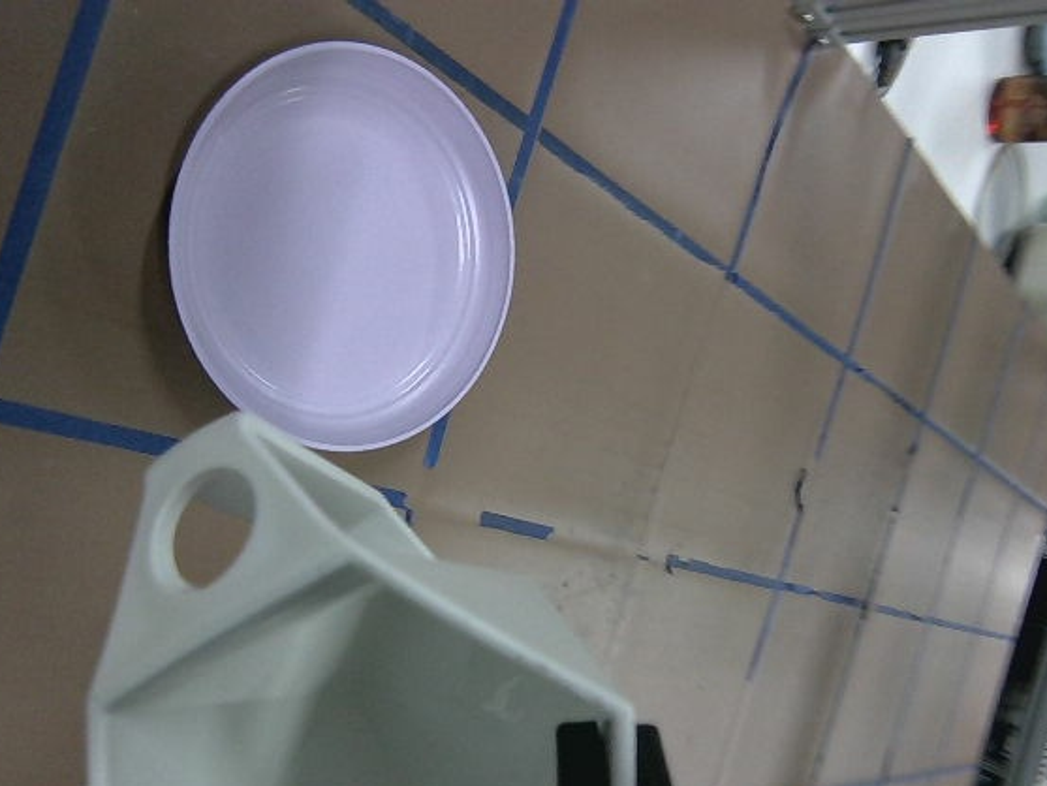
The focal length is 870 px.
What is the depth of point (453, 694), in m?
0.199
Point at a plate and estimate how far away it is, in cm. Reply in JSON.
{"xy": [341, 239], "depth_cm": 44.4}
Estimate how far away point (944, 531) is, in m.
1.210
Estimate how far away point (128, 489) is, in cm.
40.1
